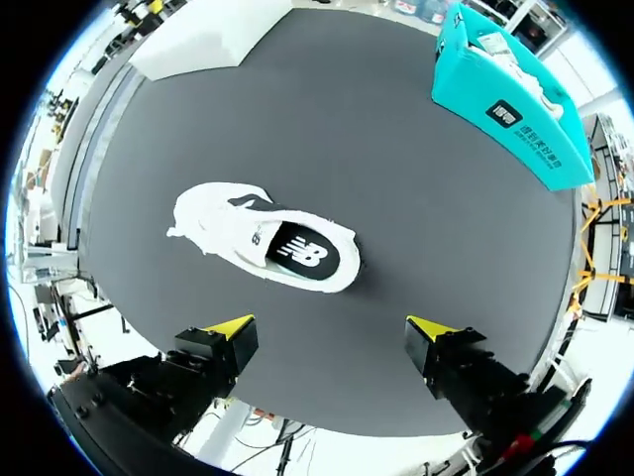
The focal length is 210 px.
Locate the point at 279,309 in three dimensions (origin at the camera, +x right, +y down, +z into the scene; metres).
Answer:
(-0.081, 0.103, 0.307)

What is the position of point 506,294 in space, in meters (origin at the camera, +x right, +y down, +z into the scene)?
(0.351, 0.100, 0.299)

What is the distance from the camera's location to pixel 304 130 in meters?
0.30

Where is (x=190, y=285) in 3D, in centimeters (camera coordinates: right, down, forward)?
(-25.6, 7.4, 30.9)

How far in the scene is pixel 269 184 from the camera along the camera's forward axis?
0.30 metres

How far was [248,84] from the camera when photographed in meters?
0.30

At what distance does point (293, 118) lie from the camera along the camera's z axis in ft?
0.98

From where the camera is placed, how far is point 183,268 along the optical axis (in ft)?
1.01

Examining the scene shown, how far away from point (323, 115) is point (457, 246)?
1.012 ft

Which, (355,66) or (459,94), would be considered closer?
(459,94)

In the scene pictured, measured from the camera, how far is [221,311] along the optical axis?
0.31 meters

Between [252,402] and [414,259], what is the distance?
419mm

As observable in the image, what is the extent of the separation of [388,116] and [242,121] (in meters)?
0.26

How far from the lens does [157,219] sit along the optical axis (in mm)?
308

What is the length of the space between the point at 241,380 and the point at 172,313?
0.19m

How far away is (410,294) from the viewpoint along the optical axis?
0.993 feet

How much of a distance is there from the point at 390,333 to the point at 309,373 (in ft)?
0.51

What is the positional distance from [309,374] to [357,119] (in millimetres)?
437

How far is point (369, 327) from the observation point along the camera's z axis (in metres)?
0.30

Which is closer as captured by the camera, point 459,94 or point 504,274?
point 459,94
